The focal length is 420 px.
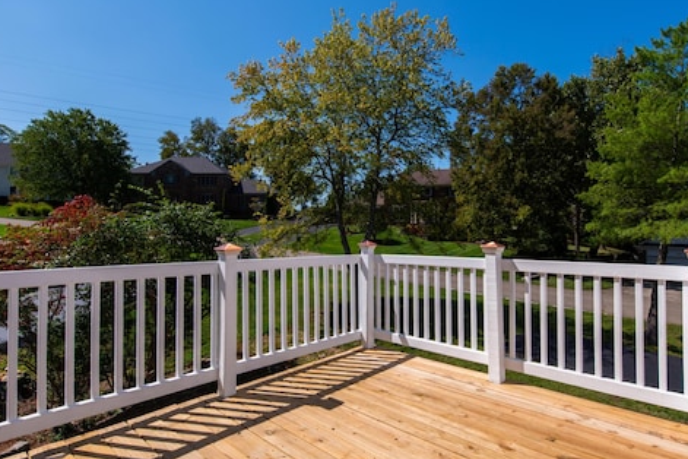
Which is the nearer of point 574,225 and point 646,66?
point 646,66

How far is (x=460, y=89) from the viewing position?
892cm

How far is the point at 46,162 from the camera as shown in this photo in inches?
1240

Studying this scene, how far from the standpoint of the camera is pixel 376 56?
28.5ft

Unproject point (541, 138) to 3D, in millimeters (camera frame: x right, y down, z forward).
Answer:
(7061, -3269, 14450)

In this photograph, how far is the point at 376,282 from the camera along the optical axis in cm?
420

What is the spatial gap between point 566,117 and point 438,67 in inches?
356

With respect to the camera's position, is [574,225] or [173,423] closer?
[173,423]

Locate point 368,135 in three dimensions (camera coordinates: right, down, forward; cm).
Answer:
(53, -192, 848)

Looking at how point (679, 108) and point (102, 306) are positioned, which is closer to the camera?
point (102, 306)

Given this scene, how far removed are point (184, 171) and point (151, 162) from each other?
18.7 ft

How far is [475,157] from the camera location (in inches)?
563

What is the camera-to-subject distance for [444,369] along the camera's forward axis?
3.43 meters

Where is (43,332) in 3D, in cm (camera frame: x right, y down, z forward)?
(-153, 52, 229)

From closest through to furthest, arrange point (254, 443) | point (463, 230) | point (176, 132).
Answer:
1. point (254, 443)
2. point (463, 230)
3. point (176, 132)

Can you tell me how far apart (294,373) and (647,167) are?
29.1 feet

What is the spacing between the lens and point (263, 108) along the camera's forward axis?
8.54 meters

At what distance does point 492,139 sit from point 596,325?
1365 centimetres

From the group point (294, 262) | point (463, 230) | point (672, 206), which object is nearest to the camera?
point (294, 262)

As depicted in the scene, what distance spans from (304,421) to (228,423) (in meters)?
0.45

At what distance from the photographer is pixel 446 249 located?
12.2m

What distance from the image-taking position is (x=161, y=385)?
279 cm

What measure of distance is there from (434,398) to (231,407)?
135 centimetres
